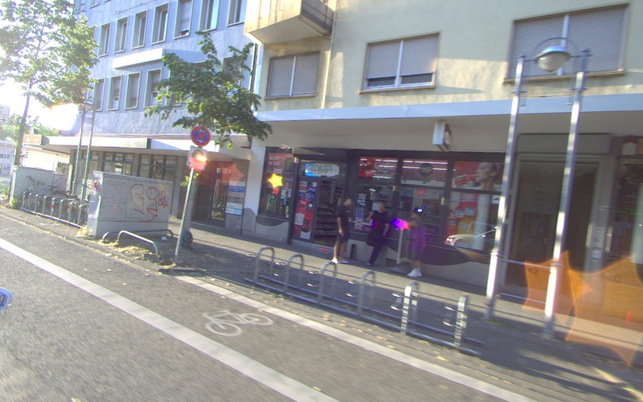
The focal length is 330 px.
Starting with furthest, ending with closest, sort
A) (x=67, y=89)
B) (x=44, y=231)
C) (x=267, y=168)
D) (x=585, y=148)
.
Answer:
(x=67, y=89), (x=267, y=168), (x=44, y=231), (x=585, y=148)

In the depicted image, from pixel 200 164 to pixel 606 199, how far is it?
8.67 metres

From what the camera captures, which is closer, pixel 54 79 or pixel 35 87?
pixel 35 87

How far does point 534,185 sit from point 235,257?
1120cm

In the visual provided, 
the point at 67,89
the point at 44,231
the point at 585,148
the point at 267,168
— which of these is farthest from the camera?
the point at 67,89

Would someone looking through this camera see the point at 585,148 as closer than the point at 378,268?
Yes

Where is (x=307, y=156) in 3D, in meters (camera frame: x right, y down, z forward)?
(-0.49, -1.67, 10.79)

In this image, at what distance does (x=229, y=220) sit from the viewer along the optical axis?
12955 mm

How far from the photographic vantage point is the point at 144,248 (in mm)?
7447

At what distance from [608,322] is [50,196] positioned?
50.1 ft

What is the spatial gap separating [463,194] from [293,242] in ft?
18.4

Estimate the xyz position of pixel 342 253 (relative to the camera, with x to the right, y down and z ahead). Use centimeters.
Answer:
(55, 118, 930)

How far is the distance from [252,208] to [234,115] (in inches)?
218

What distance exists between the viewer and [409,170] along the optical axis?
9.33 metres

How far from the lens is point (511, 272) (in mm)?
10558

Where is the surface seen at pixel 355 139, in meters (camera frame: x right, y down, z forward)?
(1.00, -2.12, 10.28)

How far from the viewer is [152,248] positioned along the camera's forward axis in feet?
24.7

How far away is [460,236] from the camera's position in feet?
28.3

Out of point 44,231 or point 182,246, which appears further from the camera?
point 44,231

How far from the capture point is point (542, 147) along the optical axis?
24.5ft

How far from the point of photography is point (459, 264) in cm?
850

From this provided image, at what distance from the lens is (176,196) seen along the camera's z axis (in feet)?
48.3

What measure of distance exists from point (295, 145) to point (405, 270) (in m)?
5.60
